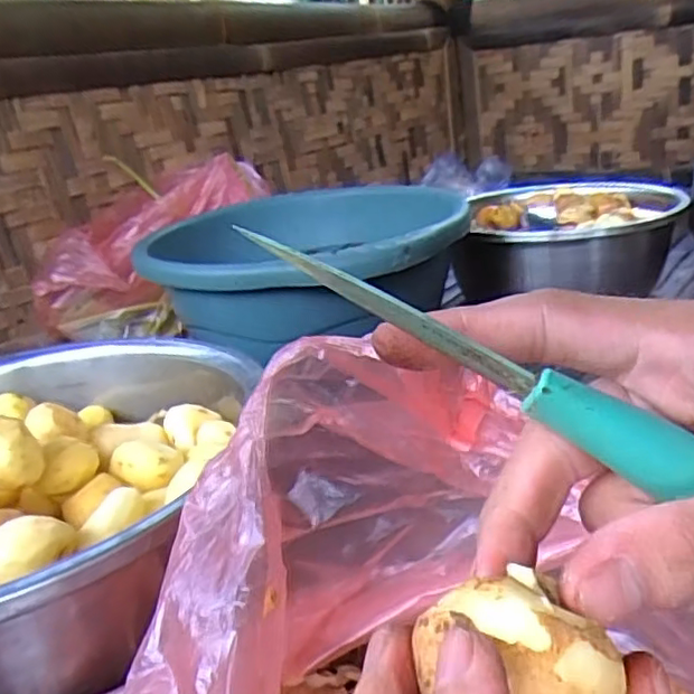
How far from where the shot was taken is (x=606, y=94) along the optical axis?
1.414 meters

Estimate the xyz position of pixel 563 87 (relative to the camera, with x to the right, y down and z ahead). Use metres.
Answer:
(0.449, -0.537, 1.455)

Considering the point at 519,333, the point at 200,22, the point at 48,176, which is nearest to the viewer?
the point at 519,333

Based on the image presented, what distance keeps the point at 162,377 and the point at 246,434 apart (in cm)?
31.3

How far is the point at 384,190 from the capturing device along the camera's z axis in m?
0.879

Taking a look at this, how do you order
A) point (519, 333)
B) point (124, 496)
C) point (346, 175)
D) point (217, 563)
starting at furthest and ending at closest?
point (346, 175) → point (124, 496) → point (217, 563) → point (519, 333)

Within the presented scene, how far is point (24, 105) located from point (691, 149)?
46.61 inches

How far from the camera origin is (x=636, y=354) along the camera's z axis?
176 mm

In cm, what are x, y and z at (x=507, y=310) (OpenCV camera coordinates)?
(4.1, -0.9, 17.8)

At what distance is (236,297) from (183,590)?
16.77 inches

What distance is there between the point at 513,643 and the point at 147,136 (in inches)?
37.79

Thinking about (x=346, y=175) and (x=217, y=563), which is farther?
(x=346, y=175)

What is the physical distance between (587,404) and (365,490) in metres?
0.137

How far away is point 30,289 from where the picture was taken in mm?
834

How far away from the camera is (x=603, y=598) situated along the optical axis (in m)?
0.148

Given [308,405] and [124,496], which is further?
[124,496]

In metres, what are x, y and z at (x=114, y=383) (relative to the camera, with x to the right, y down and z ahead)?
(-0.179, 0.028, 0.543)

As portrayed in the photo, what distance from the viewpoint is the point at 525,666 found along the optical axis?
0.420 feet

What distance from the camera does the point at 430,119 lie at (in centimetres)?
151.3

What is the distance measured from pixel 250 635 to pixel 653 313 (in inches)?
5.46

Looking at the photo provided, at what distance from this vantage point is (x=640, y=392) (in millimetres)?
179

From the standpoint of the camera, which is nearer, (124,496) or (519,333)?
(519,333)

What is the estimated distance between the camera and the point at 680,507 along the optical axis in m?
0.155
